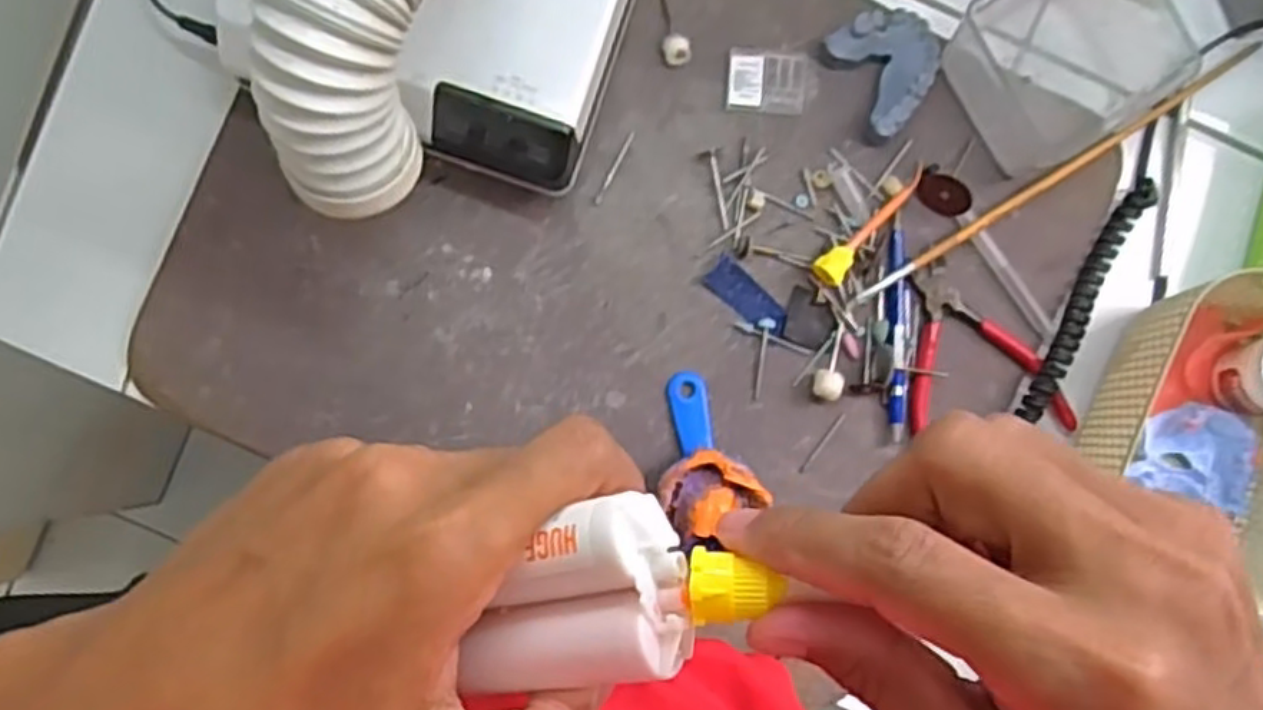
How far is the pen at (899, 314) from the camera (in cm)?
54.1
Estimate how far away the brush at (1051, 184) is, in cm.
53.1
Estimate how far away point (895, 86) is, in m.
0.515
